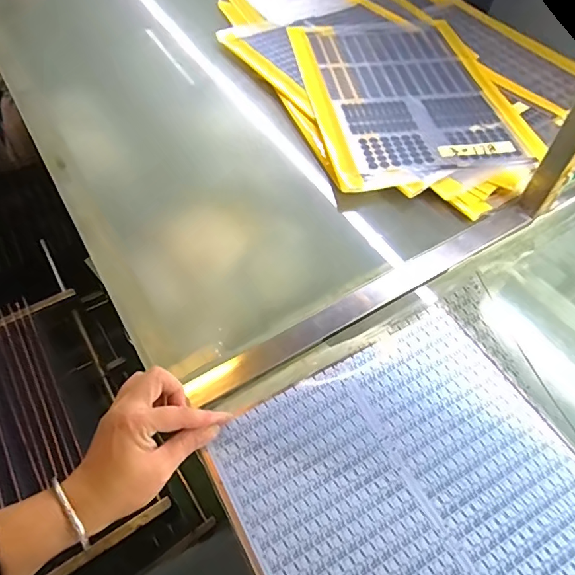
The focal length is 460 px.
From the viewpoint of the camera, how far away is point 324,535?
0.371 metres

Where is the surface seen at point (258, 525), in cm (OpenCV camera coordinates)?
(-2.4, 19.4, 37.4)

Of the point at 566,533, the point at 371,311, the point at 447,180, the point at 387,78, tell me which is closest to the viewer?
the point at 566,533

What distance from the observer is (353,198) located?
23.62 inches

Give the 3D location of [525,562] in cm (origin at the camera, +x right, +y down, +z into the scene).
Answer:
(18.7, 21.6, 35.9)

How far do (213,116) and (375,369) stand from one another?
463mm

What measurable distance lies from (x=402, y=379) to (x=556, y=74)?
62.7 cm

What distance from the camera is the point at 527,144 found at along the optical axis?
2.085 feet

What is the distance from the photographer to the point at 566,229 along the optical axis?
568mm

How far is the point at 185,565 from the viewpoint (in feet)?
1.610

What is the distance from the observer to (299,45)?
0.765m

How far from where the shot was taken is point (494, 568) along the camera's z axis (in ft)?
1.171

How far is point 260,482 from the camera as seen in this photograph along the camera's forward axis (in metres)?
0.393

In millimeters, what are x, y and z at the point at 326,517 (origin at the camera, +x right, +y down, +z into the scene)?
(33, 190, 378)

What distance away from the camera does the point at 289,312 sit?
1.641ft

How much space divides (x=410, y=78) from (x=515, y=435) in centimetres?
56.5

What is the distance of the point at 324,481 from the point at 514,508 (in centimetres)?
15.9

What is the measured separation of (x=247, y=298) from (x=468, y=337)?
239mm

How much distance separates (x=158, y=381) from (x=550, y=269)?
1.483 feet

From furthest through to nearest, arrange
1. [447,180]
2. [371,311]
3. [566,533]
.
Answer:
[447,180], [371,311], [566,533]

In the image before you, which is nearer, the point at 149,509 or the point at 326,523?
the point at 326,523

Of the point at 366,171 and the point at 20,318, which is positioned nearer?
the point at 366,171

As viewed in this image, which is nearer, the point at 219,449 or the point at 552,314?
the point at 219,449
